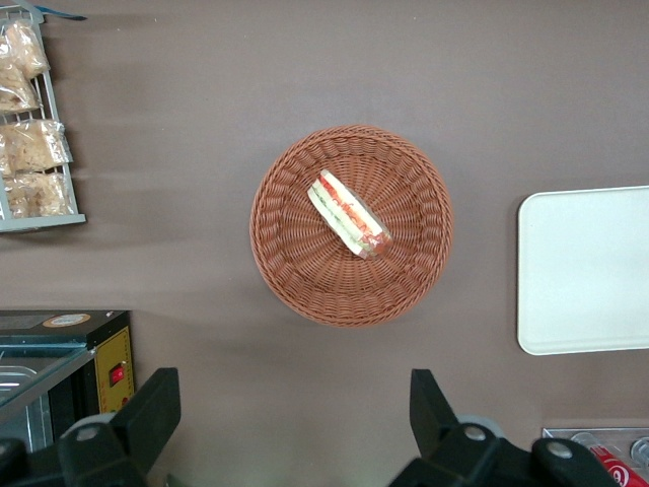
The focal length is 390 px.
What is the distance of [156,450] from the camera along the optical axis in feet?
0.420

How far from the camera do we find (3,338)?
535 millimetres

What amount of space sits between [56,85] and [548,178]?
76.8 cm

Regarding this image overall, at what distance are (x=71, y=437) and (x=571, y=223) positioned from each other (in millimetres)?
692

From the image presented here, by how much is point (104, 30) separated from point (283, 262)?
0.435 metres

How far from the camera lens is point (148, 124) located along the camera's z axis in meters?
0.602

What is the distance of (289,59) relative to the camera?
58.7 cm

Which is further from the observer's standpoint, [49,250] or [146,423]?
[49,250]

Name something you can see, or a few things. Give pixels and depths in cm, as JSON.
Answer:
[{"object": "basket", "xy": [284, 254], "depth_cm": 61.6}]

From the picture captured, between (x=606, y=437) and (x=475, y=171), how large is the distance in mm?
510

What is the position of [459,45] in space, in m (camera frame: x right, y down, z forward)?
(0.197, -0.303, 0.582)

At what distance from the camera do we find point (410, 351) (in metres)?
0.652

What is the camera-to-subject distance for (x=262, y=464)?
684 millimetres

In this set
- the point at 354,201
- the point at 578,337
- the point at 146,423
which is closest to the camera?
the point at 146,423

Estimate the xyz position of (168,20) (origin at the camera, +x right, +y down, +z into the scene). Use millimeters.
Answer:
(-235, -339, 580)

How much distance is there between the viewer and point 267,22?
22.82 inches

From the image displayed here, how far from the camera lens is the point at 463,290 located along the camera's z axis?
0.636 m

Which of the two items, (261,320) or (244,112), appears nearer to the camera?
(244,112)
